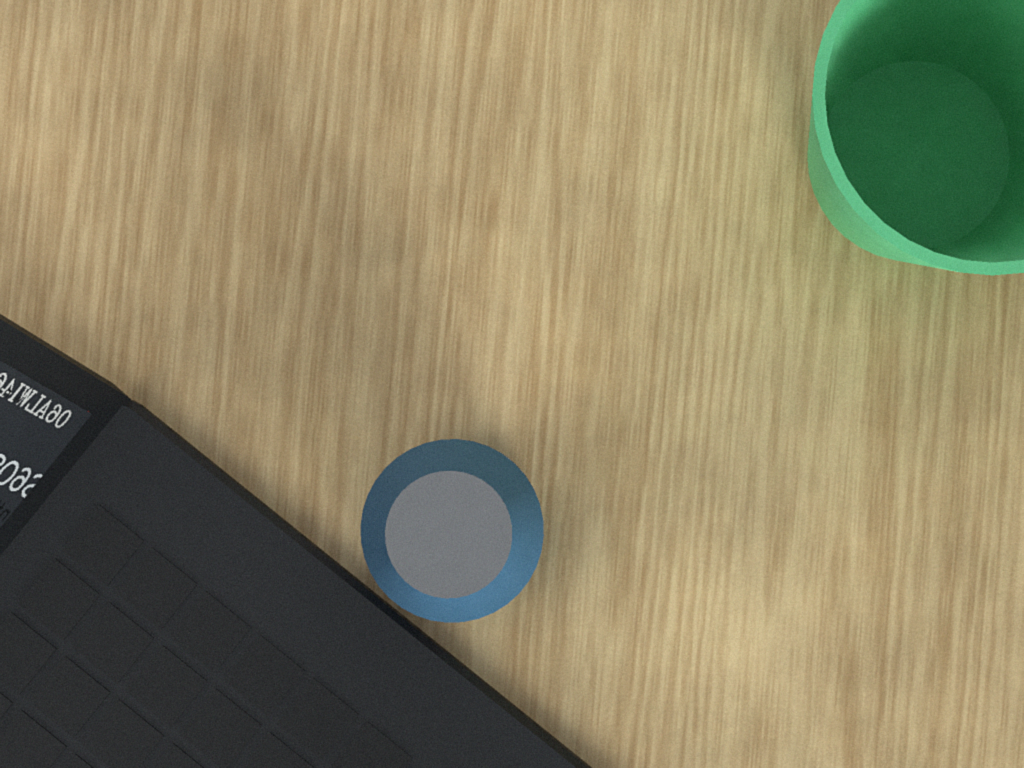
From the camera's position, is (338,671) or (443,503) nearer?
(443,503)

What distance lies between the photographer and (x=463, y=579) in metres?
0.546

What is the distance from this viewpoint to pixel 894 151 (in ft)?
2.133

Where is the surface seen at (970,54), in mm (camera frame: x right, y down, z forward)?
(126, -90, 635)

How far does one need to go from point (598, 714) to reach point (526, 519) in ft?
0.331

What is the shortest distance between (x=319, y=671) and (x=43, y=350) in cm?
11.7

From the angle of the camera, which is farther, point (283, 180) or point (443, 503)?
point (283, 180)

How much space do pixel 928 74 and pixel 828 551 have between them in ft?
0.449

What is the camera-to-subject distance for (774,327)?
652mm

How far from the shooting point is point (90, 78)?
0.655 m

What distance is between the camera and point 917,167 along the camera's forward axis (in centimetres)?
65.0

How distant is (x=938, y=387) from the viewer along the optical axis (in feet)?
2.139

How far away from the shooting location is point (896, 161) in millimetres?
650

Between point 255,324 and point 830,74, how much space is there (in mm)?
178

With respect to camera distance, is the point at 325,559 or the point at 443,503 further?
the point at 325,559

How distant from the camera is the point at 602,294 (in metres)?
0.653

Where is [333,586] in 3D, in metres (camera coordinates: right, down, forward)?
(-0.049, 0.056, 0.638)
